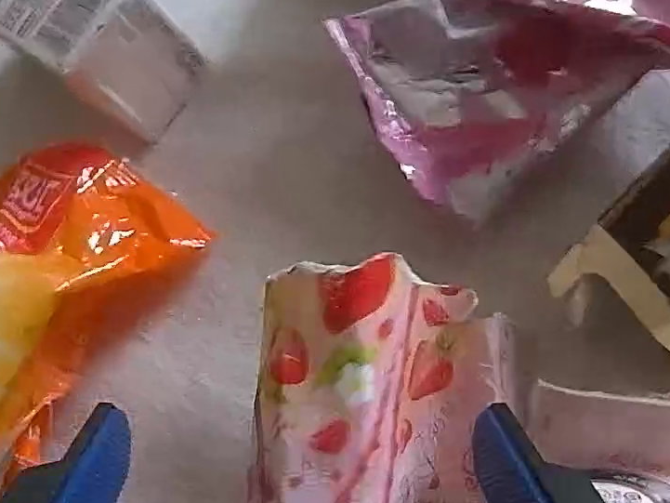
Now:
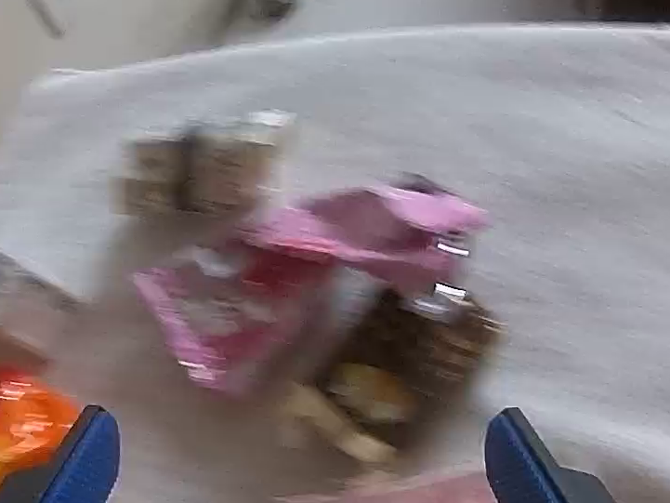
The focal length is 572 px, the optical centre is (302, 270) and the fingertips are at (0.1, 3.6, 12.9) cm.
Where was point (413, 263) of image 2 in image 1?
out of view
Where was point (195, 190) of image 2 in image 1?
out of view
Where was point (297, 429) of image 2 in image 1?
[583, 292]
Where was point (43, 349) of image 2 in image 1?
[146, 122]
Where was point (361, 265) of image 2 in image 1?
out of view
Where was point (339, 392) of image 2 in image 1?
[657, 250]
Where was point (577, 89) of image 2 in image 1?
out of view
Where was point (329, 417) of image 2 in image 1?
[634, 284]
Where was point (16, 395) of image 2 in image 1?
[95, 188]
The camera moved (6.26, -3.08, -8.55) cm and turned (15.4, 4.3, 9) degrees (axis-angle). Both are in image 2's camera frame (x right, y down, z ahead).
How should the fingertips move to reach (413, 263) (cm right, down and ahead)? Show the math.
Same point in image 1: out of view, so can't triangulate
Estimated depth ≈ 18.9 cm
Right of the camera = (x - centre x) · depth / focal length = (413 - 302) · 18.9 / 572 = 3.7 cm
Down from the camera = (y - centre y) · depth / focal length = (263 - 270) · 18.9 / 572 = -0.2 cm
Offset = (right, down, depth) - fingertips = (3.7, -0.2, 18.9) - (0.1, 3.6, 12.9) = (3.6, -3.8, 6.0) cm
Between the fingers? no
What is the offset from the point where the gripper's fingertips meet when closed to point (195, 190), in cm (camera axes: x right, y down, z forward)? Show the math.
Same point in image 1: out of view, so can't triangulate
Estimated depth ≈ 26.6 cm
Right of the camera = (x - centre x) · depth / focal length = (195 - 302) · 26.6 / 572 = -5.0 cm
Down from the camera = (y - centre y) · depth / focal length = (190 - 270) · 26.6 / 572 = -3.7 cm
Offset = (right, down, depth) - fingertips = (-5.0, -3.7, 26.6) - (0.1, 3.6, 12.9) = (-5.1, -7.3, 13.7) cm
Between the fingers? no
